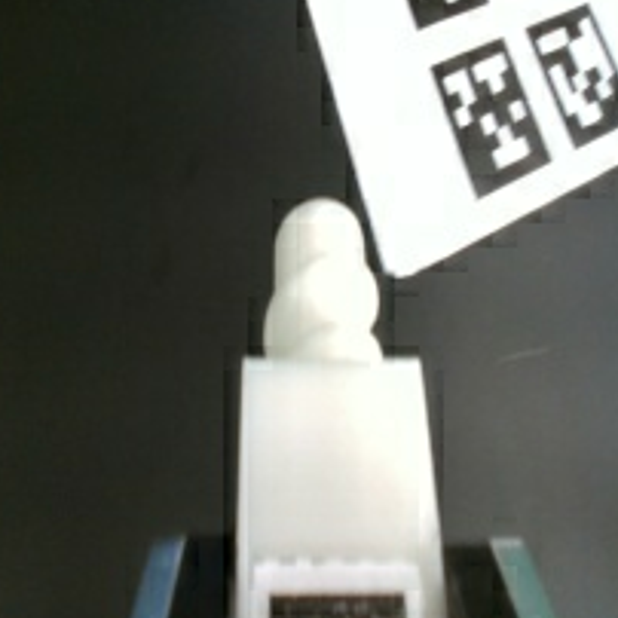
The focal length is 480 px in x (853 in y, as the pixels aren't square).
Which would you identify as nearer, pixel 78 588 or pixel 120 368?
pixel 78 588

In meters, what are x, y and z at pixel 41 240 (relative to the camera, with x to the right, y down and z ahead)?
(-0.111, -0.016, 0.200)

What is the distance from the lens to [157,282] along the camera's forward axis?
20.2 cm

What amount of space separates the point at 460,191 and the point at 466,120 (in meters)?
0.025

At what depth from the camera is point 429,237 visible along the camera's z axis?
226 mm

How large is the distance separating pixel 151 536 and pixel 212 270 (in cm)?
6.6

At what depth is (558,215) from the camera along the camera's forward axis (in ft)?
0.788

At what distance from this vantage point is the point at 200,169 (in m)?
0.219

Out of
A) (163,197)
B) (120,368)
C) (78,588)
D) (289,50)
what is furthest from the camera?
(289,50)

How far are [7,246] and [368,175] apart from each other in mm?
157

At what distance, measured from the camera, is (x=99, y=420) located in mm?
184

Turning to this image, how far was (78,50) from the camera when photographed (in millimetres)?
226

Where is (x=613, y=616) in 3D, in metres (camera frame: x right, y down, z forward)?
(0.121, 0.069, 0.194)

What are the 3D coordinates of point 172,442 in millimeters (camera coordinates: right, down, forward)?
(-53, 29, 186)

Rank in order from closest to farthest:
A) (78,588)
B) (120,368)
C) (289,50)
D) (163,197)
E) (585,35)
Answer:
1. (78,588)
2. (120,368)
3. (163,197)
4. (289,50)
5. (585,35)

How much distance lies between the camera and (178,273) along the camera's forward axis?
0.204 m

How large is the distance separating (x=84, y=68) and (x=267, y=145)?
0.285 feet

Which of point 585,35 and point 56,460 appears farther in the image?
point 585,35

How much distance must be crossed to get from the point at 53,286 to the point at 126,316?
30 mm

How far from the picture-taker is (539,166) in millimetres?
246

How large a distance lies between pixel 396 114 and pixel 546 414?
104 mm

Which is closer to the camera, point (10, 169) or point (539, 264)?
point (10, 169)

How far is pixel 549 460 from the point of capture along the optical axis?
8.15 inches
